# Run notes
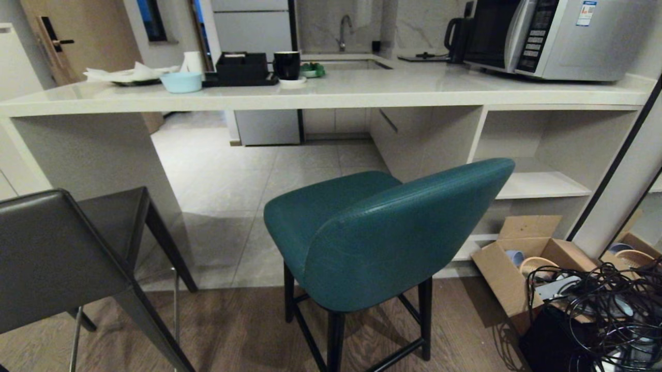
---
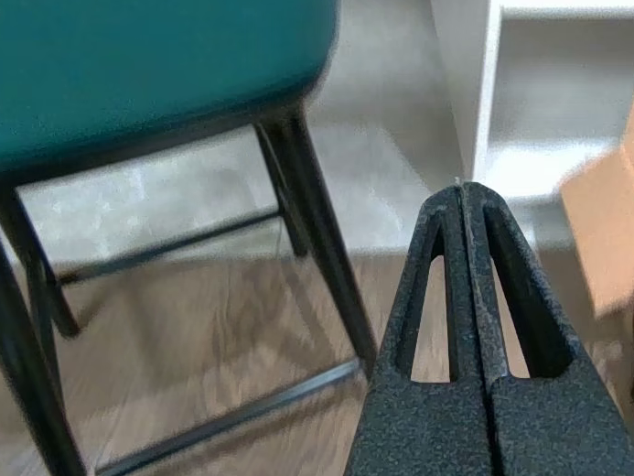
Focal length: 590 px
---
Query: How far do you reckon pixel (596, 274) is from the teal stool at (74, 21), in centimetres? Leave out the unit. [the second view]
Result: 68.8
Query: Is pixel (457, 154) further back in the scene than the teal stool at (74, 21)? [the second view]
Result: Yes.
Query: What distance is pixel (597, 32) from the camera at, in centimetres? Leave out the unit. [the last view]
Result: 111.1
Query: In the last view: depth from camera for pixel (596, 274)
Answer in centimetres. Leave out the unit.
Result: 77.3
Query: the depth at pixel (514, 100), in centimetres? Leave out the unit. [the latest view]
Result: 121.0
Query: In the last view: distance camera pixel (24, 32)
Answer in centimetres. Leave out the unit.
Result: 35.4
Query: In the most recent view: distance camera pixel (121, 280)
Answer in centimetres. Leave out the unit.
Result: 110.0
